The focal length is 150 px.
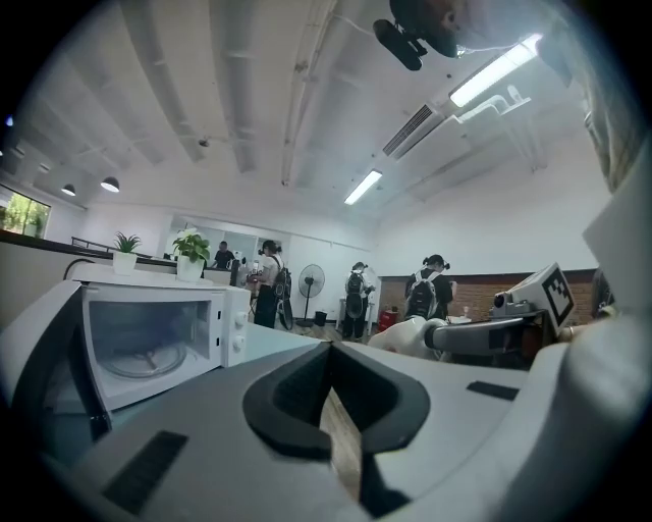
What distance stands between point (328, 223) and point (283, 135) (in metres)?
2.39

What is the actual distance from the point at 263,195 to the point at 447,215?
4.18m

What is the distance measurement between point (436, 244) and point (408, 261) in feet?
2.56

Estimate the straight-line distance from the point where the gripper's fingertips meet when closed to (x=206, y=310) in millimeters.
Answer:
401

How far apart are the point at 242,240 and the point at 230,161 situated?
6.613ft

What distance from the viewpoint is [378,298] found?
13.525 ft

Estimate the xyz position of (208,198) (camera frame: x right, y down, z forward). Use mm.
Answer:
(-2929, -1585, 3044)

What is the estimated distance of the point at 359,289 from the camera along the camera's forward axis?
9.686 feet

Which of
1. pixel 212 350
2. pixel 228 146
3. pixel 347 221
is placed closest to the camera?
pixel 212 350

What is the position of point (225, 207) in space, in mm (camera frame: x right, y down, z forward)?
(-2495, -1354, 3230)

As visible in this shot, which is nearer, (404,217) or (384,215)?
(404,217)

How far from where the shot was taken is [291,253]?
12.413ft

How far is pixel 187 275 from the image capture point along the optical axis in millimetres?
322

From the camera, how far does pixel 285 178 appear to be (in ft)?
11.12

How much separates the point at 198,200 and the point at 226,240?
4.137 feet

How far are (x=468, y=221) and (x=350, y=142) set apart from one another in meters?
2.44

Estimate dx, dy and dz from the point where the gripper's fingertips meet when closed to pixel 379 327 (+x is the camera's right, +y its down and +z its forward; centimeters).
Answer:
(130.7, 160.4, 351.5)

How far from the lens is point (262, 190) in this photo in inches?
140.43

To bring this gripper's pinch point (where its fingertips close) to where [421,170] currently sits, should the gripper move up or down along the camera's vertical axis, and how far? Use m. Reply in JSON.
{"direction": "up", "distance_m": 1.757}

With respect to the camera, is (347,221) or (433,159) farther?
(347,221)

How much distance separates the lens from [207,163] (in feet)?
9.45

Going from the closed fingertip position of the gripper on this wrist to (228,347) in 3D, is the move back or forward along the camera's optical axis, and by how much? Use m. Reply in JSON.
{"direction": "forward", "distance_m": 0.247}

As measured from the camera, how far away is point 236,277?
10.710ft

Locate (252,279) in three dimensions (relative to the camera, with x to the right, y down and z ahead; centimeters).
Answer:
(-113.4, 25.7, 215.7)

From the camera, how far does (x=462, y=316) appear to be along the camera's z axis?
6.108ft

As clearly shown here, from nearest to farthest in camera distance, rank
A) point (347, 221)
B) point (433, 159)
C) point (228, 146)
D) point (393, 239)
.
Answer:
point (433, 159), point (228, 146), point (393, 239), point (347, 221)

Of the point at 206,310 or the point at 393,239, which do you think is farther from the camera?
the point at 393,239
